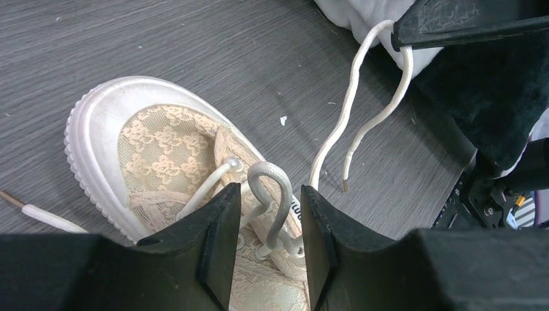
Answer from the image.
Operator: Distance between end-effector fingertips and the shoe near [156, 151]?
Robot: about 70 millimetres
